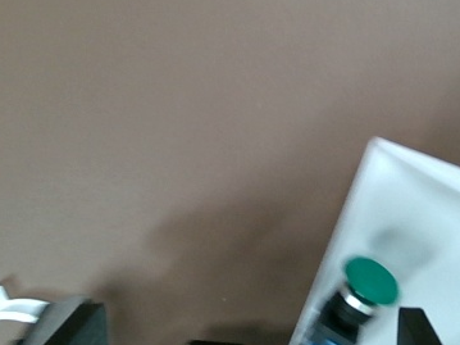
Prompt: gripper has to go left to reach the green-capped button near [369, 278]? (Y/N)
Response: N.

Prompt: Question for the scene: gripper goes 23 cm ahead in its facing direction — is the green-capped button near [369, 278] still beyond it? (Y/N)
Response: N.

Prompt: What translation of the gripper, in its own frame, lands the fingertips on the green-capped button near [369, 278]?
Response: Right: 6.5 cm, down: 5.0 cm and forward: 15.5 cm.

